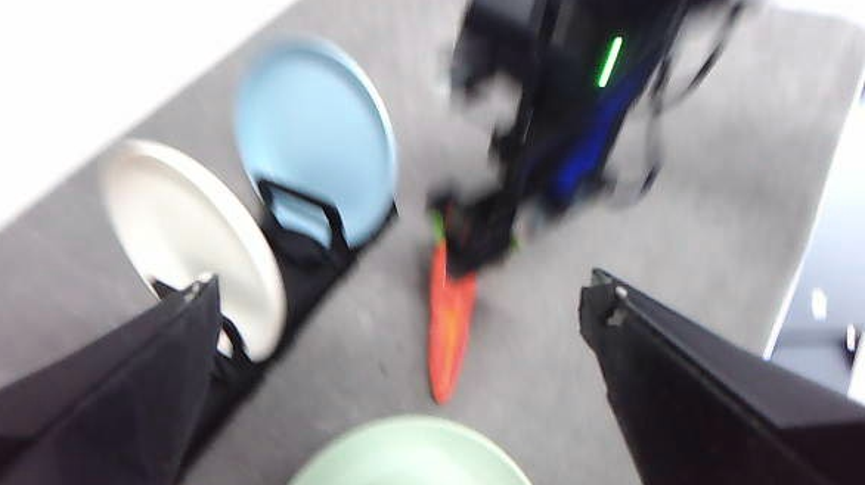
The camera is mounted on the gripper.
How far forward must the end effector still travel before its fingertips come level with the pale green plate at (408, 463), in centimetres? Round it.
27 centimetres
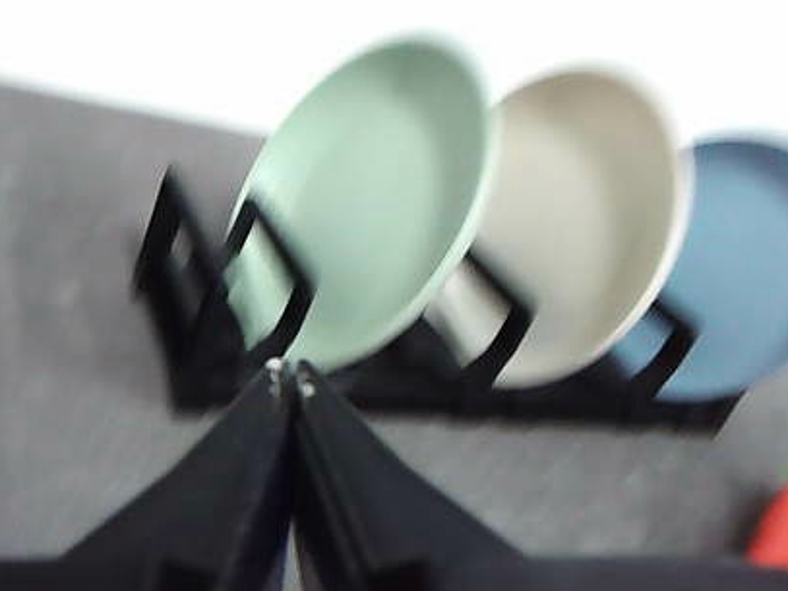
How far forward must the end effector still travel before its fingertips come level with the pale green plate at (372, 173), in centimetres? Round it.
37 centimetres
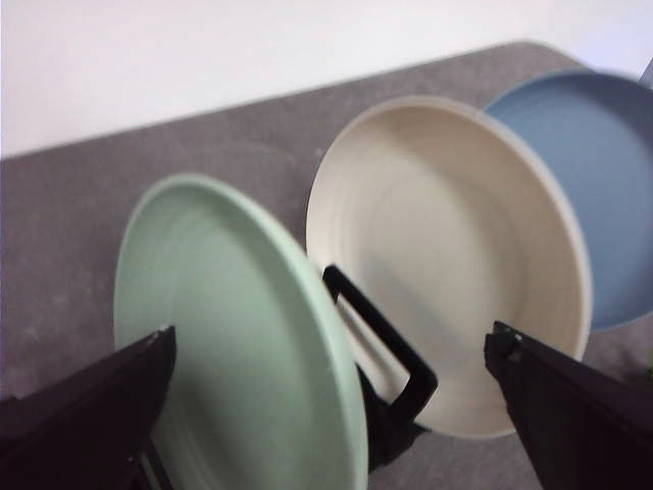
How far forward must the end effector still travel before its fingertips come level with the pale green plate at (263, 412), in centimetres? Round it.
6 centimetres
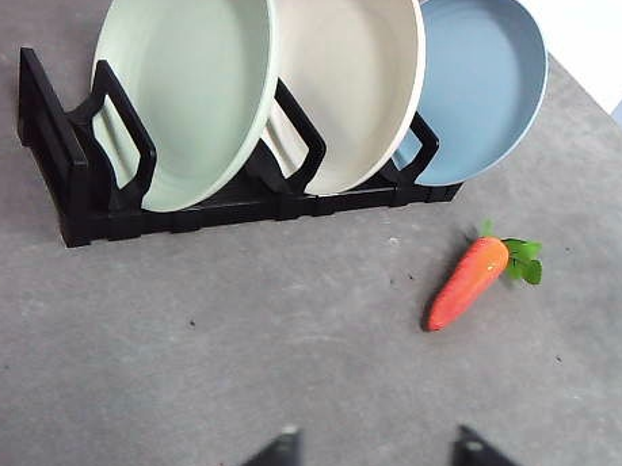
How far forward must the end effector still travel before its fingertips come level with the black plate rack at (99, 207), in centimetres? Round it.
33 centimetres
